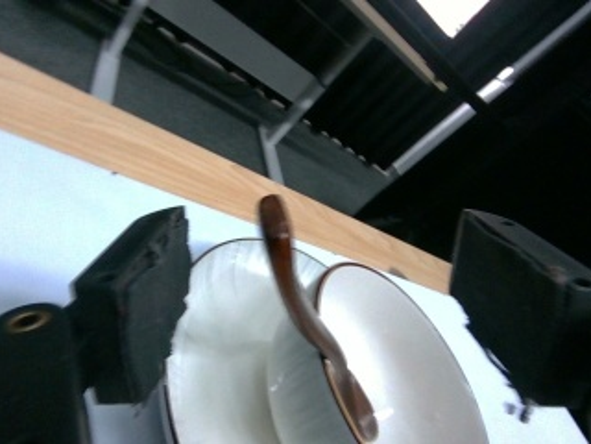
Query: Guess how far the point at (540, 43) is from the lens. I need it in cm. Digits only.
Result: 206.4
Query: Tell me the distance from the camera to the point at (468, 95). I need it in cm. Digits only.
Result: 125.0
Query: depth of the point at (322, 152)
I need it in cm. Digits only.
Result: 236.8
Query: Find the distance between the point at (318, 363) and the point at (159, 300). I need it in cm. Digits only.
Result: 8.3
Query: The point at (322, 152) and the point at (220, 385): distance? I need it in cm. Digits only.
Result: 224.1
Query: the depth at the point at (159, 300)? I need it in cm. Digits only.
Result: 8.0
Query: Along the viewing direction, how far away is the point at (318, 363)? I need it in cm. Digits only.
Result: 14.6
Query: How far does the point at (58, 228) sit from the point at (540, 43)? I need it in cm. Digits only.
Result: 248.9
